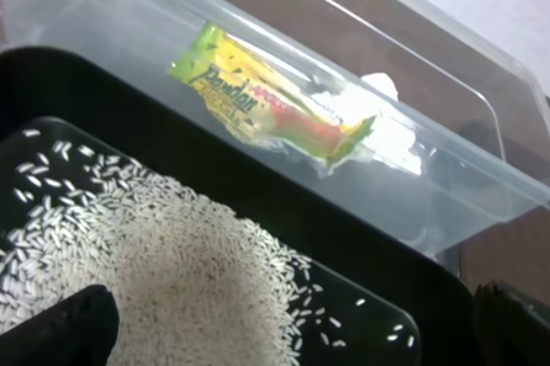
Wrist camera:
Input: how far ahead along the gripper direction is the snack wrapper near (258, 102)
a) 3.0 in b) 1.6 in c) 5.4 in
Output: c)
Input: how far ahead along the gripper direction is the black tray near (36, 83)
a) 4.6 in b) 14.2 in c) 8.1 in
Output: a)
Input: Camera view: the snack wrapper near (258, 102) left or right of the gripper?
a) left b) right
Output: a)
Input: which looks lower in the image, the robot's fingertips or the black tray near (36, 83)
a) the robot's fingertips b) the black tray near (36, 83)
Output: a)
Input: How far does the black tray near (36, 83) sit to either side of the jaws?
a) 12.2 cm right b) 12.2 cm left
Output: b)
